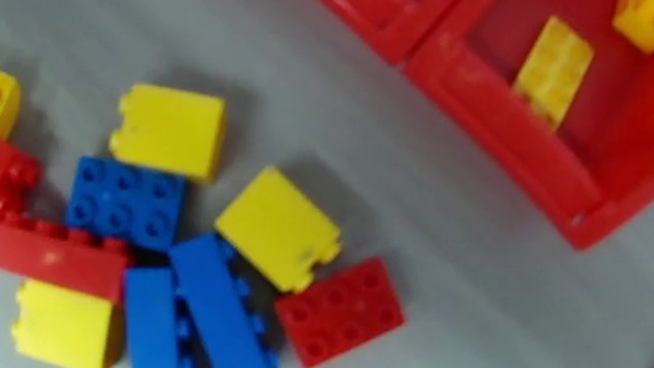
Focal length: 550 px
the blue brick at pixel 230,331 ↔ the yellow brick at pixel 269,222 distance - 4.5 centimetres.
depth of the blue brick at pixel 230,331 - 20.3 centimetres.
the yellow brick at pixel 269,222 est. width - 4.0 centimetres.
